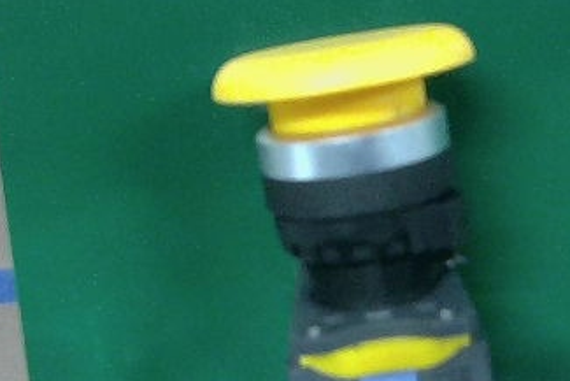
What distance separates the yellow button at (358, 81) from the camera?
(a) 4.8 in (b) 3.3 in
a
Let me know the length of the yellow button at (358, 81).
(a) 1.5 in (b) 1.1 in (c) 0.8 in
a
